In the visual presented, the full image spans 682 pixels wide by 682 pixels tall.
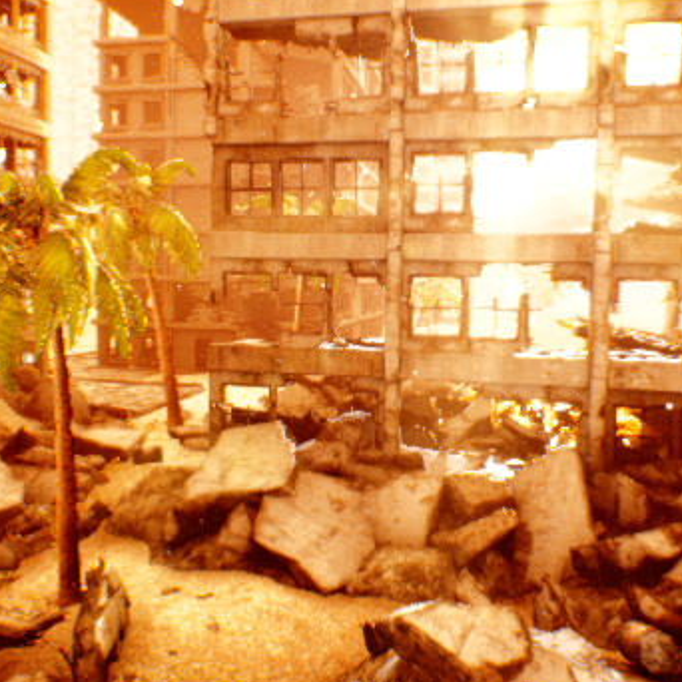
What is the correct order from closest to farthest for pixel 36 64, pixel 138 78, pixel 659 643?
pixel 659 643
pixel 36 64
pixel 138 78

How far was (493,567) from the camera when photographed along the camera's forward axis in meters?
12.5

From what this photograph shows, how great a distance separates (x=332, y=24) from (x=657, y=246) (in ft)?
32.1

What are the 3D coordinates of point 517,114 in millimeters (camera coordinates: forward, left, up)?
(14954, -4318, 5552)

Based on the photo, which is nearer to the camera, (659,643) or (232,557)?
(659,643)

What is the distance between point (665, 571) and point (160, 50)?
137 feet

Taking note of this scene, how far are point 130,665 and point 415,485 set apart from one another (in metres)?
6.67

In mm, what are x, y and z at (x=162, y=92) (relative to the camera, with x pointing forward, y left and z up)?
(41550, 11655, 16476)

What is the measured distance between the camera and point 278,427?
54.0 ft

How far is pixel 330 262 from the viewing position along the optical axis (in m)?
16.5

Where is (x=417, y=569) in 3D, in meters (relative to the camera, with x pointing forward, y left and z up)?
(12.42, -1.49, -4.28)

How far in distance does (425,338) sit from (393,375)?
4.13 ft

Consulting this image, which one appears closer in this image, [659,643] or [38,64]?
[659,643]

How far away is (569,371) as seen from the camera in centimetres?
1526

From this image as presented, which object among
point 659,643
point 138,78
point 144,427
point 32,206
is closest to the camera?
point 659,643

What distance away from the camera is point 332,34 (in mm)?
15919

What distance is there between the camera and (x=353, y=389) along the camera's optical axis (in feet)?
54.8

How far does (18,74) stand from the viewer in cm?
2870

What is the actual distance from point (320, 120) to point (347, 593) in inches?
436

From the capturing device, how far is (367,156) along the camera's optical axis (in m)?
16.0

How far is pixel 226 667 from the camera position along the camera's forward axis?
10205 millimetres

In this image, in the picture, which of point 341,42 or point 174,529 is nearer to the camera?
point 174,529

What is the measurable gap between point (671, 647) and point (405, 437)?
10382 millimetres
